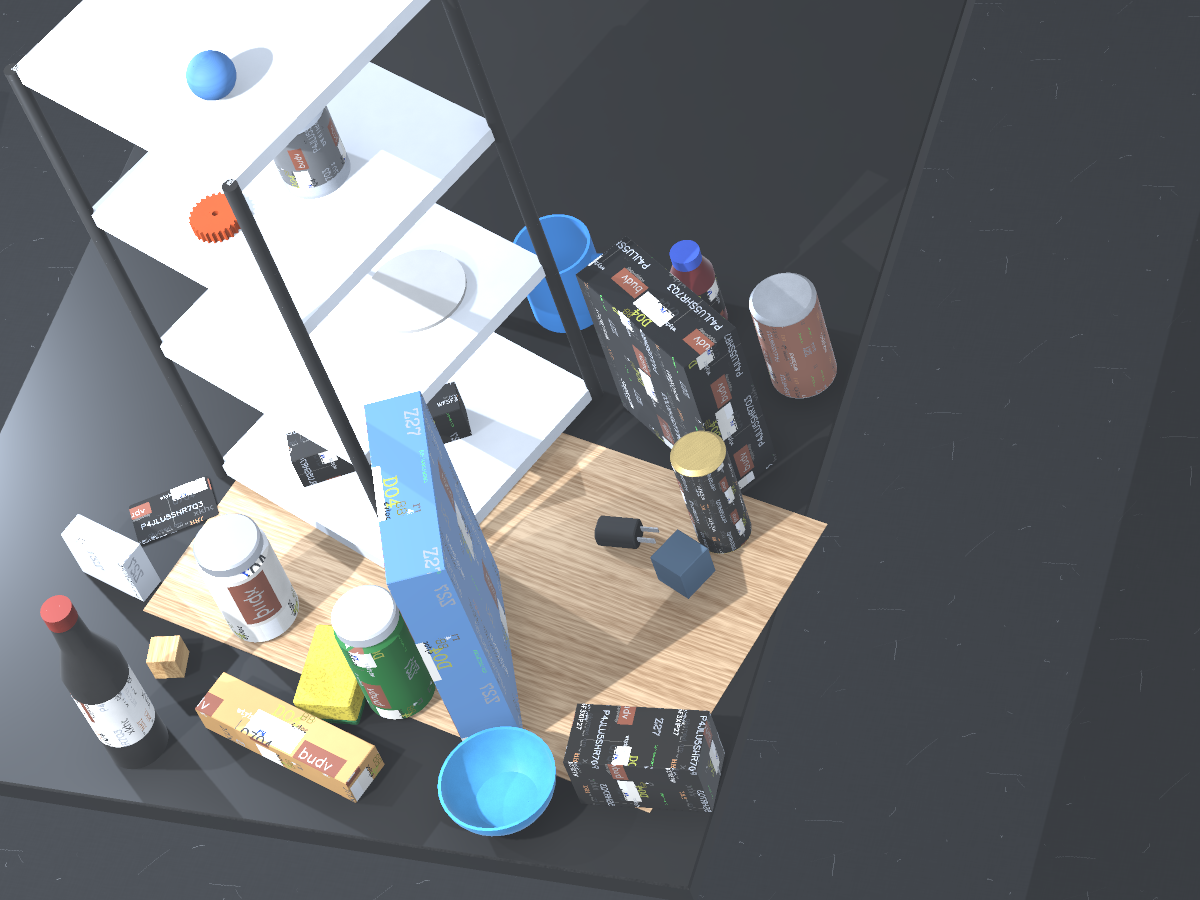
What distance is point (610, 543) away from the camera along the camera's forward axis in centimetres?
337.5

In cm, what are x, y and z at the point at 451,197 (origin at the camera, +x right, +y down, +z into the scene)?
(-15.7, -26.6, 371.1)

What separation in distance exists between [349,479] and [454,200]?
0.376 metres

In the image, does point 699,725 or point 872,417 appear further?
point 872,417

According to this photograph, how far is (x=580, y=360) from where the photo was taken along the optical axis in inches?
135.85

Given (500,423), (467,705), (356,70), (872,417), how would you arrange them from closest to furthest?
1. (356,70)
2. (467,705)
3. (500,423)
4. (872,417)

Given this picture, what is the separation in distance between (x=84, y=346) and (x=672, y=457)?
0.759 metres

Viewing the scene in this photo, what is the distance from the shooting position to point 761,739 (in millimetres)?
4274

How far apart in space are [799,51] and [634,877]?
0.998m

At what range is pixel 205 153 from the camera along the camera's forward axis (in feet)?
9.745

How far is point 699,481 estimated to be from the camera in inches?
128.19

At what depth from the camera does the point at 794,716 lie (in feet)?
14.051

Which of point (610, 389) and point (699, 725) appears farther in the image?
point (610, 389)

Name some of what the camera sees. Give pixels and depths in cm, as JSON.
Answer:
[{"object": "gear", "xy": [213, 219], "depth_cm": 317.9}, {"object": "box", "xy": [440, 567], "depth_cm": 305.2}]

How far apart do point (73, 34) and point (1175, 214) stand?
6.393ft

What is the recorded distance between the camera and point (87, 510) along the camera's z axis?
11.700 feet

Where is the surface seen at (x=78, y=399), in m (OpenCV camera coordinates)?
(-0.542, -0.053, 3.660)

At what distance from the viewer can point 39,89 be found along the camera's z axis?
10.095 feet
